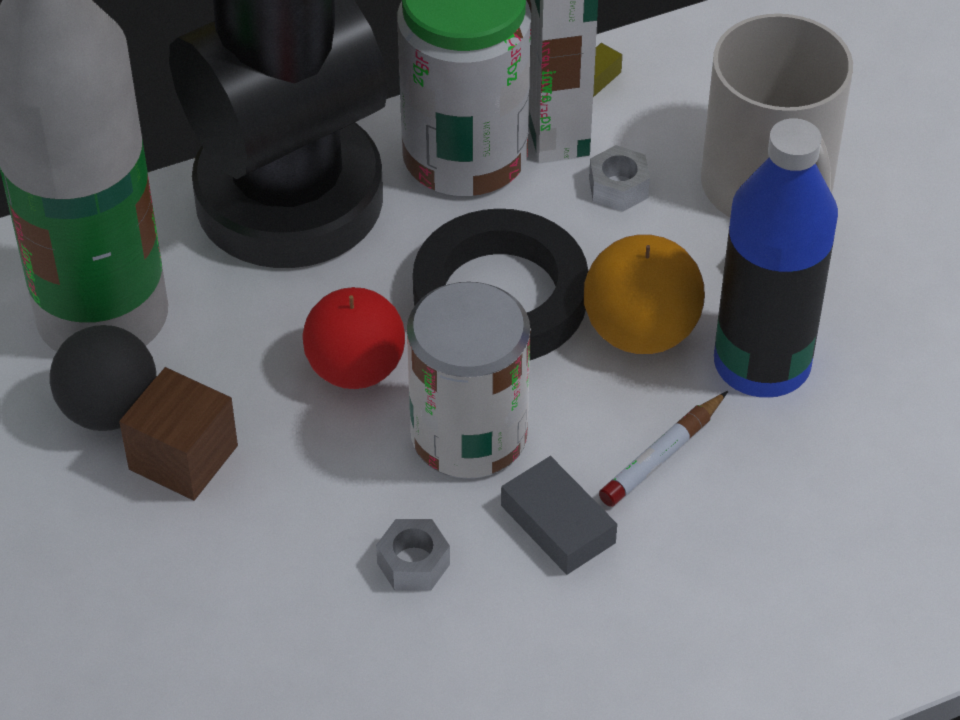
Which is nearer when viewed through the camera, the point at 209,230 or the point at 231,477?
the point at 231,477

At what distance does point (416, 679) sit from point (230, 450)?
204 mm

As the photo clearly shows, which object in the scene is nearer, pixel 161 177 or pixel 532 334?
pixel 532 334

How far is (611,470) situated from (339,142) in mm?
293

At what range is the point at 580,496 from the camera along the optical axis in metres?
1.43

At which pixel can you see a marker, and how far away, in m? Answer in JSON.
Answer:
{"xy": [659, 451], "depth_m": 1.463}

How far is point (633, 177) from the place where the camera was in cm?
160.1

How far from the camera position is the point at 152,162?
8.102ft

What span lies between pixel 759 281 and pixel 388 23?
1.26 meters

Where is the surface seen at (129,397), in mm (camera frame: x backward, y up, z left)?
(-1450, -23, 217)

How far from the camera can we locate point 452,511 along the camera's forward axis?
1.45 meters

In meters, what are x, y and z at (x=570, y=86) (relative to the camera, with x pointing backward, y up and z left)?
(-1.585, 0.185, -0.061)

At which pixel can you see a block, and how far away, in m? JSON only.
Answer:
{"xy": [558, 515], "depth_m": 1.422}

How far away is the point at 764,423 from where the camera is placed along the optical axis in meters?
1.49

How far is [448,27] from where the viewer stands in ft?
4.93

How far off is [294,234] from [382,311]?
107mm

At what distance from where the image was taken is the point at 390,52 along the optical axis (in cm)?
257.5

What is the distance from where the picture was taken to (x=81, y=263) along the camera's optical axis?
1.45 m

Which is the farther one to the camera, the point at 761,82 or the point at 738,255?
the point at 761,82
